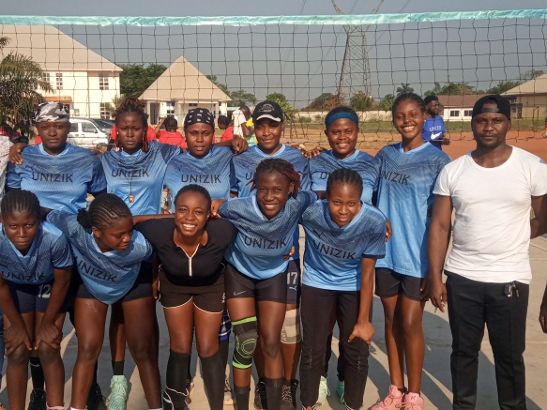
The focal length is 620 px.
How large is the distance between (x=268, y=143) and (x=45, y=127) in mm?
1458

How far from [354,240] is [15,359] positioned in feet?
6.80

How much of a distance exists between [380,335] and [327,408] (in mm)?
1522

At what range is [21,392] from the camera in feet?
11.5

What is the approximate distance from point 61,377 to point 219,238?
1237mm

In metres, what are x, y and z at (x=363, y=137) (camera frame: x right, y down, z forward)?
(3.68, -2.78, 26.28)

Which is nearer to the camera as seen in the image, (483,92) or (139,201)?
(139,201)

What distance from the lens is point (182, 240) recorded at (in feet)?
11.3

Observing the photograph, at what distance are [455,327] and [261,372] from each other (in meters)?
1.19

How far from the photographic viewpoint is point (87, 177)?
4.00 meters

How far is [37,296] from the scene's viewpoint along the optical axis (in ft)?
11.7

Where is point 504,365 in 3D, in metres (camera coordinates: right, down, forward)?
(1.31, 0.92, 3.67)

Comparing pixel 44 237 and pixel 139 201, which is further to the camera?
pixel 139 201

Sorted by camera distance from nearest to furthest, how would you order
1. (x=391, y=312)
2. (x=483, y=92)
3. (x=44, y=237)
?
(x=44, y=237)
(x=391, y=312)
(x=483, y=92)

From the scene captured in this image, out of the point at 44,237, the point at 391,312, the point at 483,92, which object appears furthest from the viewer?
the point at 483,92

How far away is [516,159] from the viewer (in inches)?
142

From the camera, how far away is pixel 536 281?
713 centimetres

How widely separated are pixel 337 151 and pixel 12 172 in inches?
82.8

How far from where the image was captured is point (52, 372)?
3501 millimetres

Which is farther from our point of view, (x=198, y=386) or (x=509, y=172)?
(x=198, y=386)

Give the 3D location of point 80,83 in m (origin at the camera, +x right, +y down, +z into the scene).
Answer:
(-9.43, -5.95, 29.82)

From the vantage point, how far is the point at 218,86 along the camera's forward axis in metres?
6.74

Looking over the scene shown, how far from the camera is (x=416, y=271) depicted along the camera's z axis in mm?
3882
